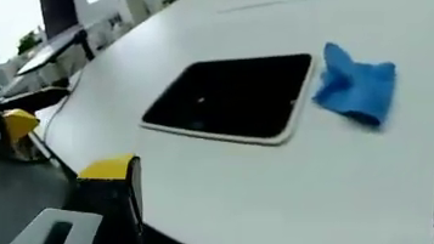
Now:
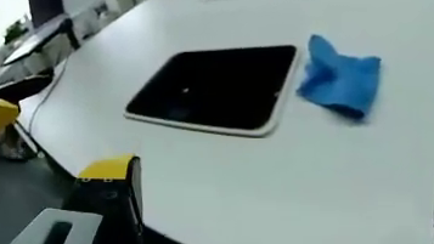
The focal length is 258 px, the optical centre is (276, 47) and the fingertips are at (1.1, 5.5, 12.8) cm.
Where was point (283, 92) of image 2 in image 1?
[299, 100]
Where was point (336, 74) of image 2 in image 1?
[352, 81]
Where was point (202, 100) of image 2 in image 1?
[218, 109]
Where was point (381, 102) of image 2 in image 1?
[396, 109]
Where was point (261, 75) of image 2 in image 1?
[277, 84]
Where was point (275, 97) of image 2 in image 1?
[291, 105]
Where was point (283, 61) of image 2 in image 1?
[299, 70]
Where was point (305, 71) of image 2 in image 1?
[321, 79]
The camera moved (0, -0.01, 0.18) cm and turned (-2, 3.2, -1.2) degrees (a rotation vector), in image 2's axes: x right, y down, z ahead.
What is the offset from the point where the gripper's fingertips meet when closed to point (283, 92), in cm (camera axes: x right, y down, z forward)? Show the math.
In image 1: (299, 100)
Lens distortion: small
With the camera's turn undone = (299, 100) rotated by (2, -3.2, 1.2) degrees = (283, 91)
Shift in y = 91 - 92 = -1 px, too small to triangulate
Estimated depth ~ 28.2 cm
Right of the camera = (x - centre x) * depth / focal length = (283 - 276) * 28.2 / 258 = 0.8 cm
Down from the camera = (y - centre y) * depth / focal length = (92 - 47) * 28.2 / 258 = 4.9 cm
From the fingertips = (right, down, depth) - fingertips = (0.8, 4.9, 28.2) - (1.1, 5.5, 12.8) = (-0.3, -0.6, 15.4) cm
Between the fingers? no
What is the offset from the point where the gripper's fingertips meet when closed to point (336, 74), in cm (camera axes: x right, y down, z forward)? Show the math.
In image 1: (352, 81)
Lens distortion: small
With the camera's turn undone = (352, 81) rotated by (2, -3.2, 1.2) degrees = (336, 73)
Shift in y = 73 - 74 = -1 px, too small to triangulate
Estimated depth ~ 26.6 cm
Right of the camera ~ 6.3 cm
Down from the camera ~ 2.9 cm
From the fingertips = (right, down, depth) - fingertips = (6.3, 2.9, 26.6) - (1.1, 5.5, 12.8) = (5.2, -2.6, 13.8) cm
Between the fingers? no
